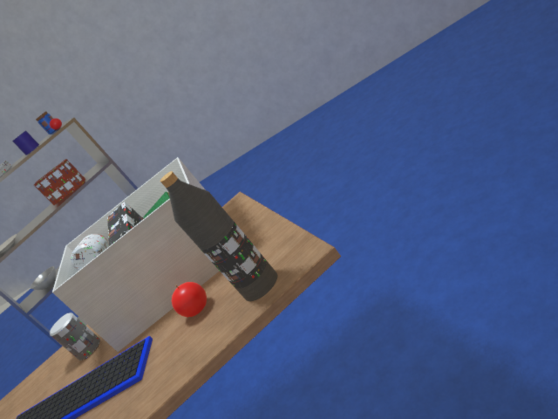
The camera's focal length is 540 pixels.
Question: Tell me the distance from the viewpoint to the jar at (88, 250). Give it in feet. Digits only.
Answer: 4.5

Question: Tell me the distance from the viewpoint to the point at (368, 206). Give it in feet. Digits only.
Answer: 9.1

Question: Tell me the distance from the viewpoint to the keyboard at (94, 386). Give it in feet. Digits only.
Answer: 4.0

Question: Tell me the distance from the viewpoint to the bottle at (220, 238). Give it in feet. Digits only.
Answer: 3.5

